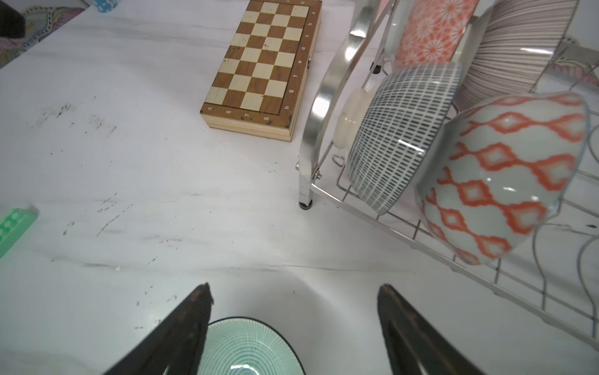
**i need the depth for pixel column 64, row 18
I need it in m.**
0.438 m

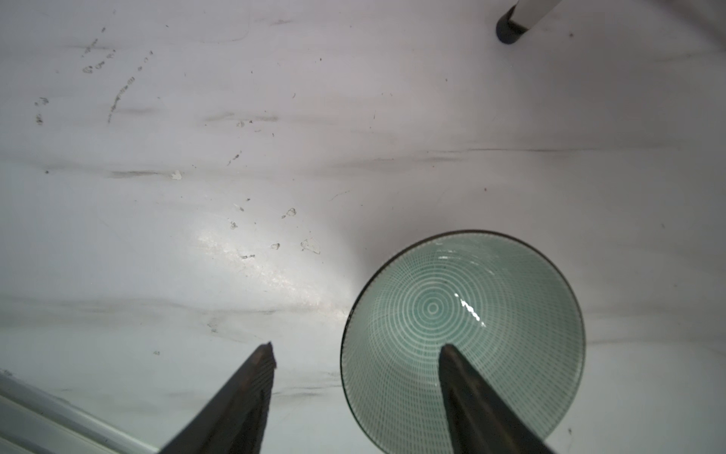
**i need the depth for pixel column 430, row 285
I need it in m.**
0.173 m

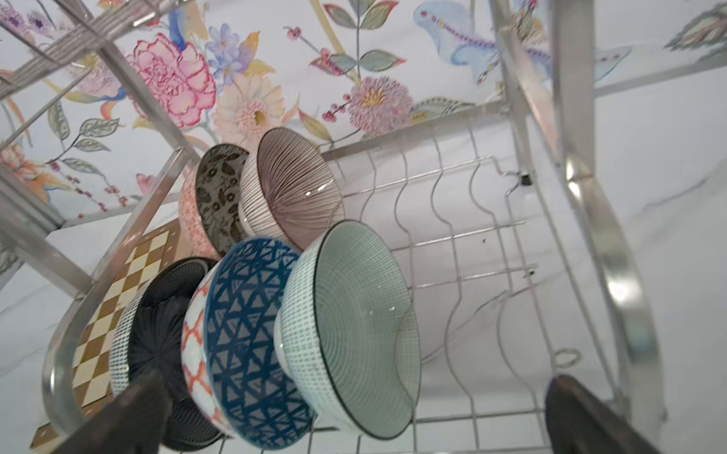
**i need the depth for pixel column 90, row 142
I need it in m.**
0.646 m

